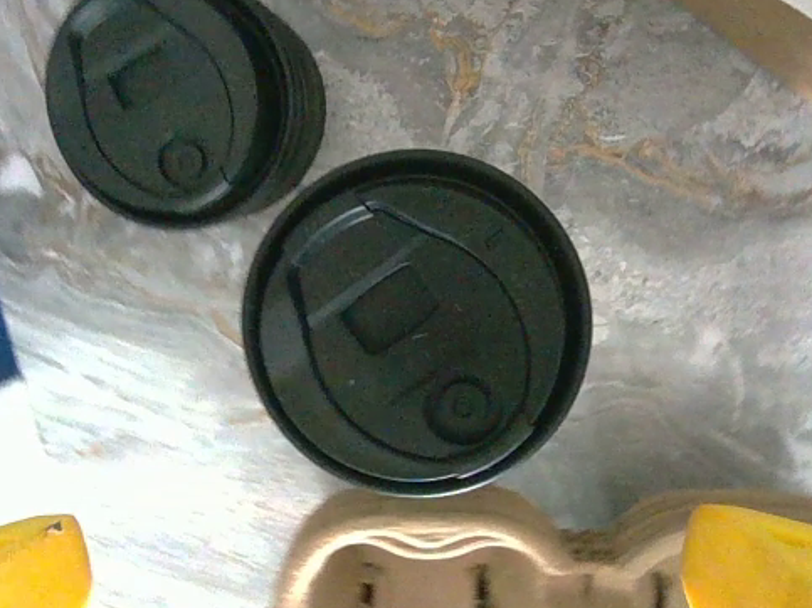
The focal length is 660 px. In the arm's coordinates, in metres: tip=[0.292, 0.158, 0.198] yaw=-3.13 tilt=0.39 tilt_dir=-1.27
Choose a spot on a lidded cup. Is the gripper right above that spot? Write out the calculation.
Lidded cup: at (416, 319)
Where the gripper would land: (416, 426)
Error right in the picture ≈ 0.000 m
Error up in the picture ≈ 0.026 m
Picture right, in the arm's axes = (cos(yaw), sin(yaw)) = (cos(-3.13), sin(-3.13)) = (-1.000, -0.012)
Picture up, in the arm's axes = (-sin(yaw), cos(yaw)) = (0.012, -1.000)
Move = error right · picture right + error up · picture up = 0.000 · (-1.000, -0.012) + 0.026 · (0.012, -1.000) = (0.000, -0.026) m
Goal = tip + move = (0.292, 0.158) + (0.000, -0.026) = (0.292, 0.132) m
Length of the move = √(0.000² + (-0.026)²) = 0.026 m
Lined up (within 0.02 m)? 0.026 ≥ 0.02, so no
